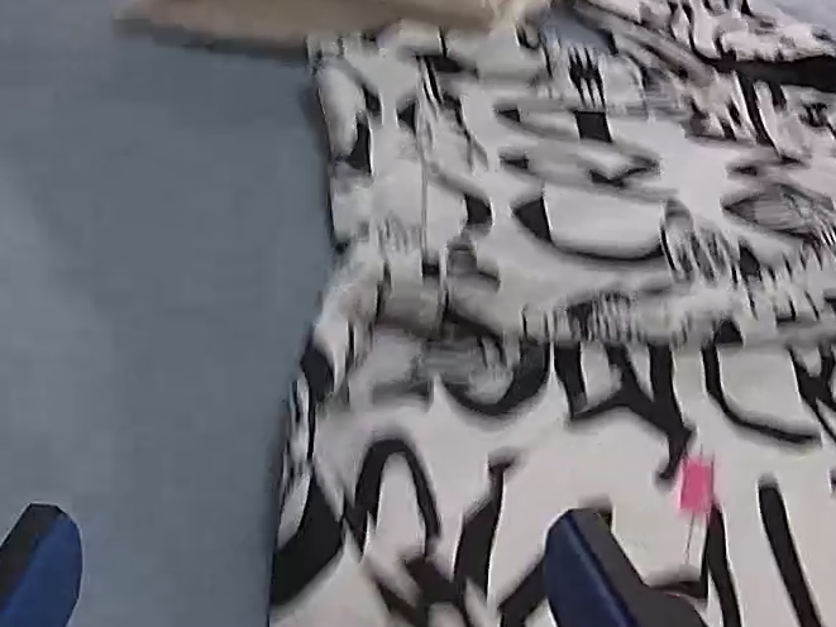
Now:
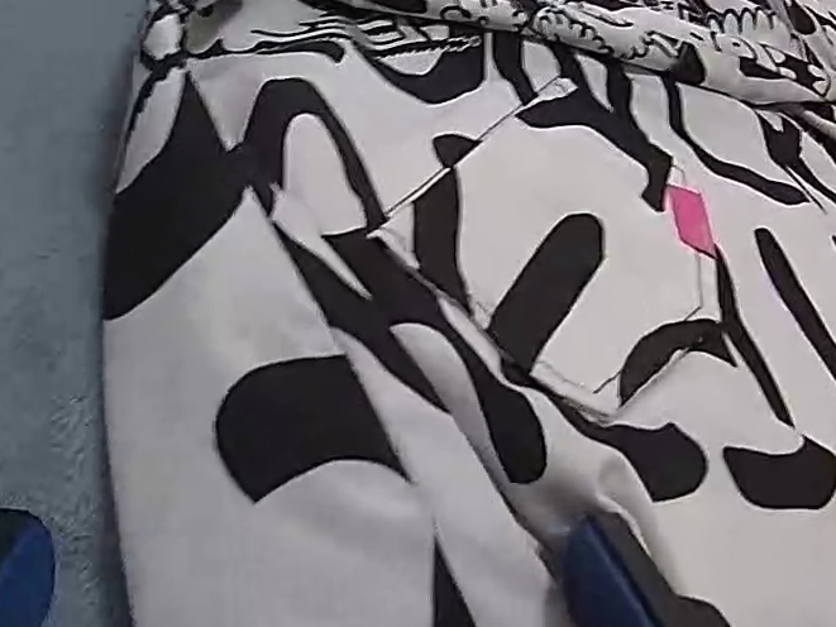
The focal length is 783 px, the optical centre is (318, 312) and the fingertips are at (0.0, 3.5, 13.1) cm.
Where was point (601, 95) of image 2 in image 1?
[645, 381]
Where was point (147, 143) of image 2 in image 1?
[291, 524]
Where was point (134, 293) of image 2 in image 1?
[284, 614]
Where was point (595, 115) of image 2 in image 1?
[636, 402]
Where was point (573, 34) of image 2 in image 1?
[620, 338]
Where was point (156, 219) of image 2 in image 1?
[296, 557]
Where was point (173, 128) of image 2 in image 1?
[306, 511]
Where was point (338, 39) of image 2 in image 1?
[431, 383]
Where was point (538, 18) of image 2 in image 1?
[591, 330]
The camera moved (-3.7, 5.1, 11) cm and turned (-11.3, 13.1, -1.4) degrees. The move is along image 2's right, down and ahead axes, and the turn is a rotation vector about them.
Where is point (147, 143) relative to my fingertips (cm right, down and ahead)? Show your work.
Same point in image 1: (291, 524)
Lens distortion: small
Corrected for the turn = (291, 524) rotated by (11.3, -13.1, 1.4) degrees = (107, 366)
Parallax in y = 366 - 143 = 223 px
Pixels from centre = 366 - 312 = 54 px
Depth = (focal length × move down - pixels from centre × move ahead) / parallax = (783 × 5.1 - 54 × 11) / 223 = (3993.3 - 594) / 223 = 3399.3 / 223 = 15.2 cm
Right of the camera = (x - centre x) × depth / focal length = (147 - 318) × 15.2 / 783 = -3.3 cm
Down from the camera = (y - centre y) × depth / focal length = (143 - 312) × 15.2 / 783 = -3.3 cm
From the fingertips = (right, down, depth) - fingertips = (-3.3, -3.3, 15.2) - (0.0, 3.5, 13.1) = (-3.3, -6.8, 2.1) cm
If I closed now, would that point be between the fingertips? no
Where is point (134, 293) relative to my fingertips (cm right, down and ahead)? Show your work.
Same point in image 1: (284, 614)
Lens distortion: too large to triangulate
Depth ≈ 13.9 cm
Right of the camera = (x - centre x) × depth / focal length = (134 - 318) × 13.9 / 783 = -3.3 cm
Down from the camera = (y - centre y) × depth / focal length = (293 - 312) × 13.9 / 783 = -0.3 cm
From the fingertips = (right, down, depth) - fingertips = (-3.3, -0.3, 13.9) - (0.0, 3.5, 13.1) = (-3.3, -3.8, 0.8) cm
If I closed now, would that point be between the fingertips? no
